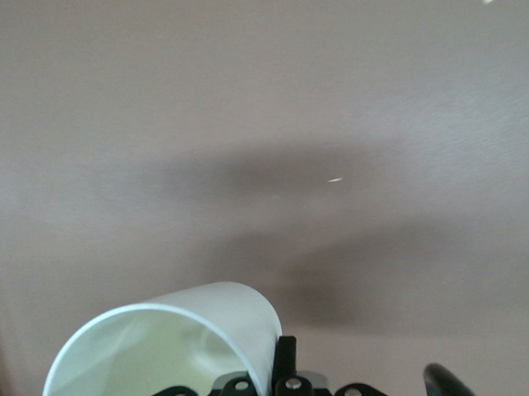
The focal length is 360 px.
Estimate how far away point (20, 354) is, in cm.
28.9
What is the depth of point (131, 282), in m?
0.26
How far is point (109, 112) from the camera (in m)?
0.24
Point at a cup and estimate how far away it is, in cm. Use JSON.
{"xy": [188, 338], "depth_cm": 19.4}
